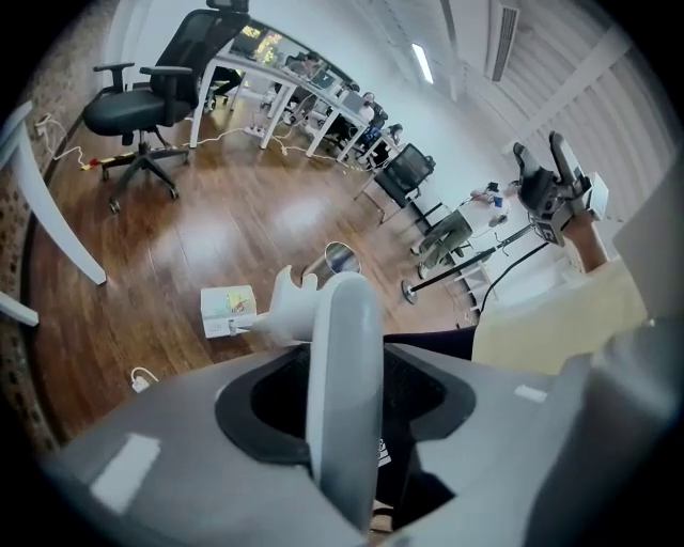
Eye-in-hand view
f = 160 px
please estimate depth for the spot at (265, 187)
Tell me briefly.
Roughly 1134 mm from the viewpoint.
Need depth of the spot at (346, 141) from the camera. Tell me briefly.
The depth is 2567 mm.
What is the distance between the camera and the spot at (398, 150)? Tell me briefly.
The camera is 2600 mm from the spot at (398, 150).
